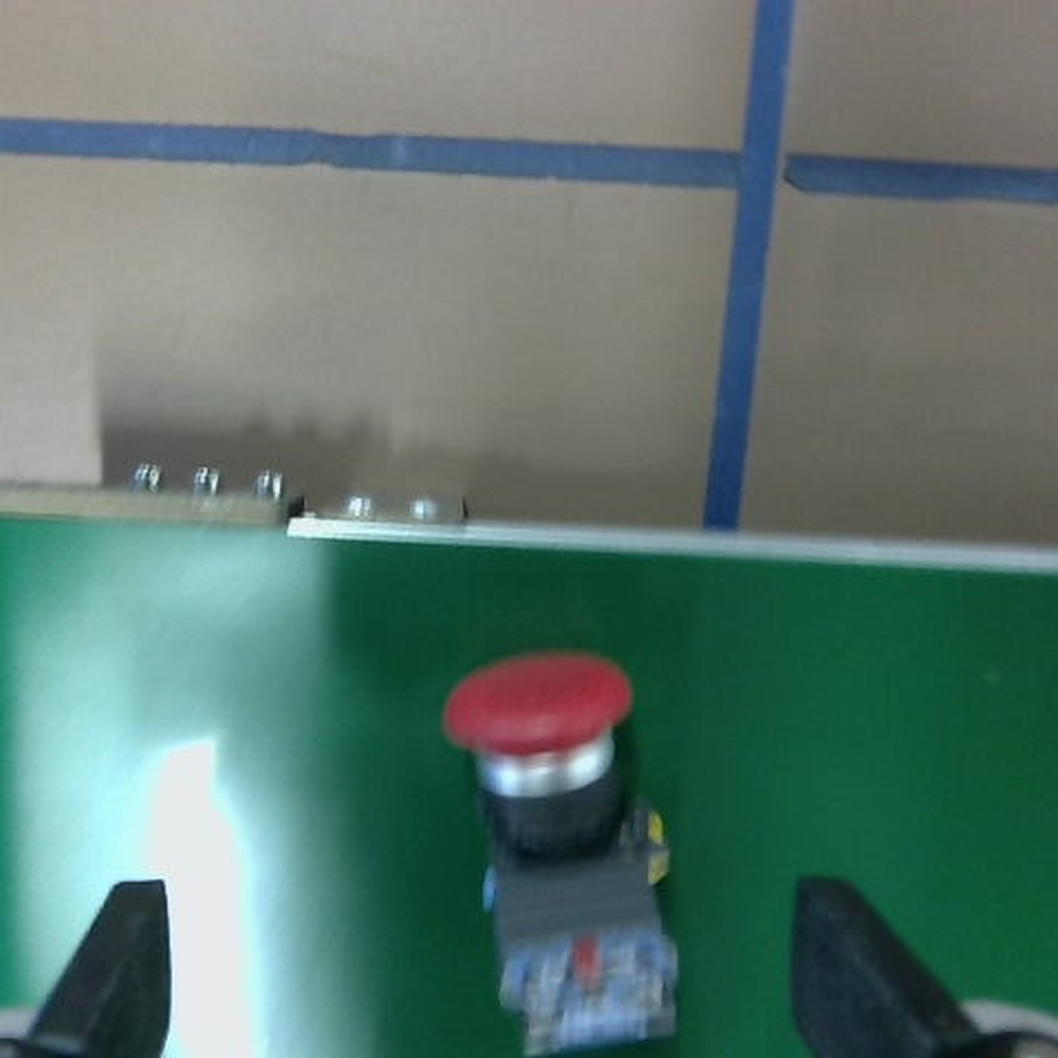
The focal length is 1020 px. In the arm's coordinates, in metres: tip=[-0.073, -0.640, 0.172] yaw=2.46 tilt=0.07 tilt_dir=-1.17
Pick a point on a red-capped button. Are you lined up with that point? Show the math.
Red-capped button: pixel (534, 704)
Spot straight below the gripper: (487, 757)
Error right in the picture ≈ 0.011 m
Error up in the picture ≈ 0.012 m
Picture right, in the arm's axes = (cos(yaw), sin(yaw)) = (cos(2.46), sin(2.46)) = (-0.777, 0.630)
Picture up, in the arm's axes = (-sin(yaw), cos(yaw)) = (-0.630, -0.777)
Move = error right × picture right + error up × picture up = 0.011 × (-0.777, 0.630) + 0.012 × (-0.630, -0.777) = (-0.016, -0.002) m
New position = tip + move = (-0.073, -0.640) + (-0.016, -0.002) = (-0.089, -0.642) m
Length of the move = √((-0.016)² + (-0.002)²) = 0.016 m
Lined up (within 0.02 m)? 0.016 < 0.02, so yes
